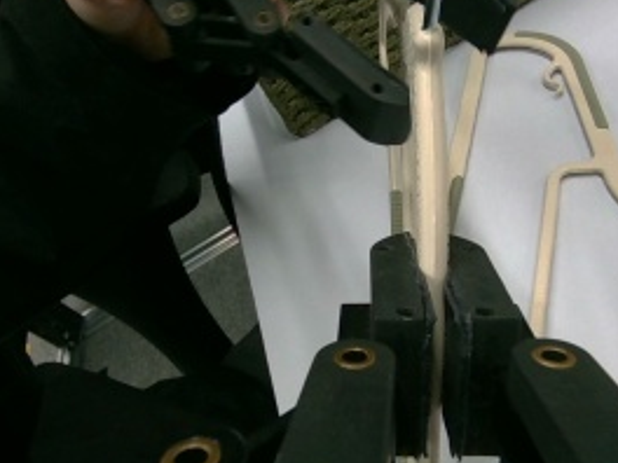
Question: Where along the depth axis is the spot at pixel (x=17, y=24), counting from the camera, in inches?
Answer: around 9.1 inches

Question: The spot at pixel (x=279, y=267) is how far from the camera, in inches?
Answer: around 12.1 inches

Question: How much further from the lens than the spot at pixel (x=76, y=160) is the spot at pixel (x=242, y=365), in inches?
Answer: around 3.5 inches

